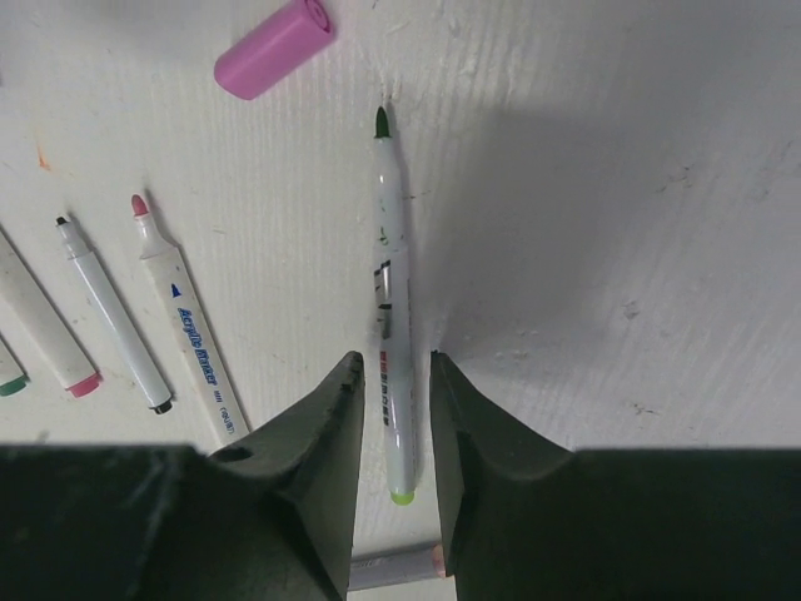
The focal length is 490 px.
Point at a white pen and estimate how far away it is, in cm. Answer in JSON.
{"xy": [81, 257], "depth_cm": 17.7}
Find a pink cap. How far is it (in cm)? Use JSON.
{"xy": [298, 30], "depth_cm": 11.2}
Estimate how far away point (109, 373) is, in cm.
21.4
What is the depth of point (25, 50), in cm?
14.9
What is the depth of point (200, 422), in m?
0.21
